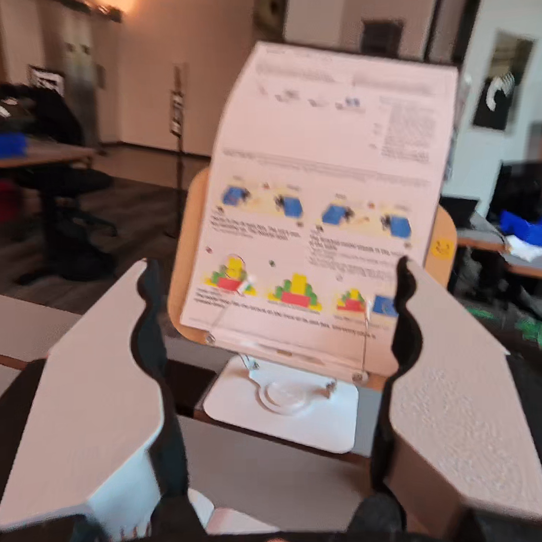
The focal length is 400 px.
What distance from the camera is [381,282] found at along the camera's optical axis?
1.566 feet

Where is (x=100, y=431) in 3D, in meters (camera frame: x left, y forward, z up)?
(0.031, 0.071, -0.029)

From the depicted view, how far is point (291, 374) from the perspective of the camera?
0.671m

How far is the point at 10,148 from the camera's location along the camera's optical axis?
212.1cm

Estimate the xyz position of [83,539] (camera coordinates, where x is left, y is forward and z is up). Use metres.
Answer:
(0.027, 0.057, -0.039)

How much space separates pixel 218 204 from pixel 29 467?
1.554ft

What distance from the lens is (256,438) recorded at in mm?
539

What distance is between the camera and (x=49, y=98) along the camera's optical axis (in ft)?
9.814

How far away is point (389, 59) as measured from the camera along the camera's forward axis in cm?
55.6

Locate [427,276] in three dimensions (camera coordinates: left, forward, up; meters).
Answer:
(-0.046, 0.116, -0.002)

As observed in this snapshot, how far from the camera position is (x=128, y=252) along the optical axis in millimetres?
3020

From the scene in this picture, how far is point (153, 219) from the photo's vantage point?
3848mm

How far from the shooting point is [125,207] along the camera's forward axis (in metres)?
4.098
